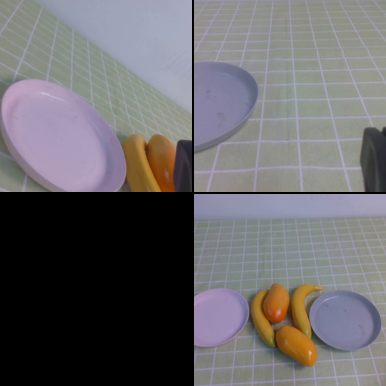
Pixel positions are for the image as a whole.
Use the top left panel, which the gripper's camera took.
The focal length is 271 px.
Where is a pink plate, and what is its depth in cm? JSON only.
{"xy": [58, 137], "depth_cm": 35.4}
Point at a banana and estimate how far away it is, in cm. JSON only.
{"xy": [139, 171], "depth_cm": 35.6}
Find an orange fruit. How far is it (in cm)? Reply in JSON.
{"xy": [160, 164], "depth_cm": 37.4}
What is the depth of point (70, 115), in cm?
40.6
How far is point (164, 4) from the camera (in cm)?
70.0
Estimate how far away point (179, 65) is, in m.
0.800
